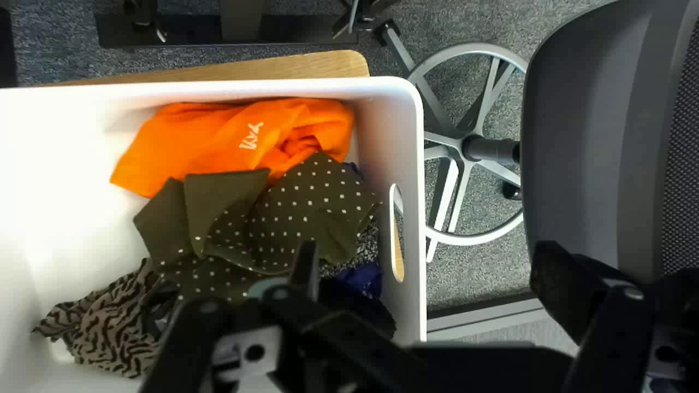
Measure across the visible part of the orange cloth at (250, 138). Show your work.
True size ≈ 22.4 cm
Opposite edges: (123, 155), (352, 126)
Apparent size = √((352 - 123)² + (155 - 126)²) = 231 px
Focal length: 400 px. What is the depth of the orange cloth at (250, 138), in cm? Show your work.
Depth = focal length × true size / apparent size = 400 × 22.4 / 231 = 38.8 cm
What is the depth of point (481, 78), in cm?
123.3
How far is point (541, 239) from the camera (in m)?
0.51
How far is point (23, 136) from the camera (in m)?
0.38
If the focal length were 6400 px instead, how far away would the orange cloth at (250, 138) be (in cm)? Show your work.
Depth = focal length × true size / apparent size = 6400 × 22.4 / 231 = 620.6 cm
